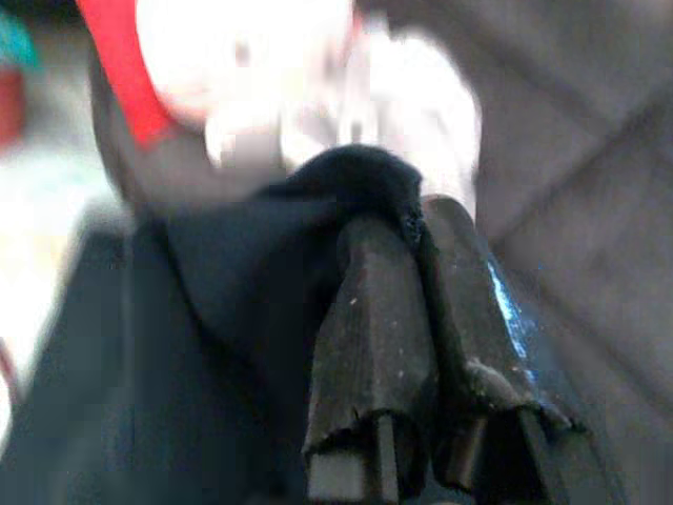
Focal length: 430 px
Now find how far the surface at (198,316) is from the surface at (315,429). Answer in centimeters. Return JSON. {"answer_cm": 5.6}
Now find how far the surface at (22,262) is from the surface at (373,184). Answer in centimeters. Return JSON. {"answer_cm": 110.8}
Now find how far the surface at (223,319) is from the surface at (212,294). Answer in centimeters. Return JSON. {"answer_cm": 0.6}
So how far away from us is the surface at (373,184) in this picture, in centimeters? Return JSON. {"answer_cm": 8.1}
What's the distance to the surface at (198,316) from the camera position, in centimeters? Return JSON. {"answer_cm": 9.9}
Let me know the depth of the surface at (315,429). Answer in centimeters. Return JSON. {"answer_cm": 5.3}
